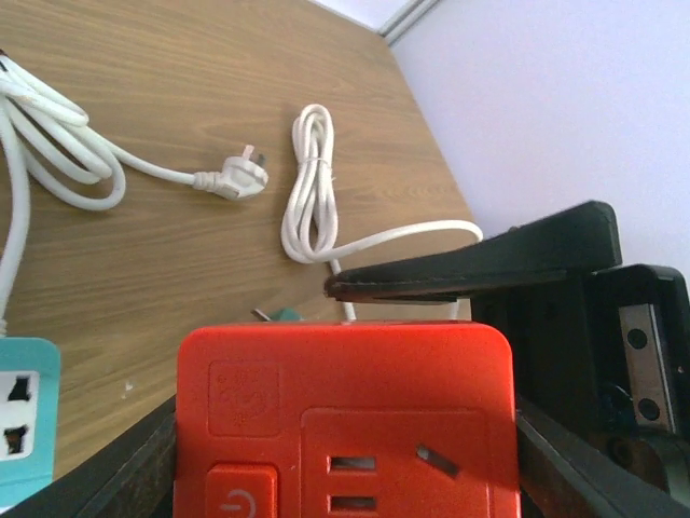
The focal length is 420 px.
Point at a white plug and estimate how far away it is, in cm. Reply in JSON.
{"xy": [243, 178], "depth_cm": 31.5}
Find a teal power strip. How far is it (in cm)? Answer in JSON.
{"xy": [29, 360], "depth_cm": 17.5}
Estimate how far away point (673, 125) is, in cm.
54.7
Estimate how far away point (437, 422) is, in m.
0.074
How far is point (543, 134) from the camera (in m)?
0.640
